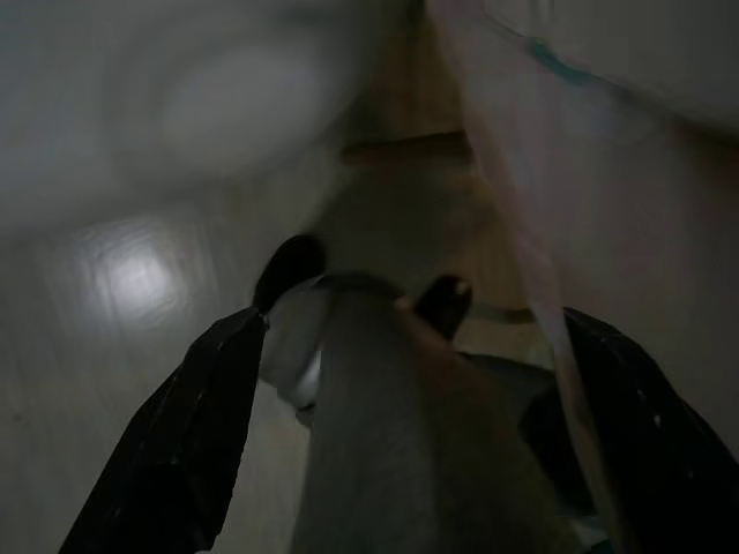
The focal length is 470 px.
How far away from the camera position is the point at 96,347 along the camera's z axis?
56.4 centimetres

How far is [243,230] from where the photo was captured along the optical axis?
587 millimetres

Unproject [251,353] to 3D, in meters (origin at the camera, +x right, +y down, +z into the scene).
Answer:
(-0.027, 0.017, 0.102)

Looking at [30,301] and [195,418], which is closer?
[195,418]

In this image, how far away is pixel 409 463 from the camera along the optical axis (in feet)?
0.424

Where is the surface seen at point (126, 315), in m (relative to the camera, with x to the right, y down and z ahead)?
(-0.299, 0.048, 0.567)

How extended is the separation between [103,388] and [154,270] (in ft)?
0.520

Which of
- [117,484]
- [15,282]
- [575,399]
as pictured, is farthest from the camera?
[15,282]

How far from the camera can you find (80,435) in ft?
1.881

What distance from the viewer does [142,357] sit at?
582 millimetres

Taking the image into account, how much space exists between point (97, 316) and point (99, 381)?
8.1cm

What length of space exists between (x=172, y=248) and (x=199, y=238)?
0.033m

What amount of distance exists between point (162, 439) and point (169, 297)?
0.554 m

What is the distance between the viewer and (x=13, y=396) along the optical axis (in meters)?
0.543

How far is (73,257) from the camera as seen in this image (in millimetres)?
541

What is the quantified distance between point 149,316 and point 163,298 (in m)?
0.028

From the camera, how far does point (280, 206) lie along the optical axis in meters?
0.594

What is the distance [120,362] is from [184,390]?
0.577 metres

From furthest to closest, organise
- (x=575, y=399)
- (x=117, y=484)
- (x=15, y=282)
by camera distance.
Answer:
(x=15, y=282), (x=575, y=399), (x=117, y=484)

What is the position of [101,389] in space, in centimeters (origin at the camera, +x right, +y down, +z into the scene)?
(-33.3, 13.9, 57.2)

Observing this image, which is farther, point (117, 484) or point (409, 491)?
point (409, 491)

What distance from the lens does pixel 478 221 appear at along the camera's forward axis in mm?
683
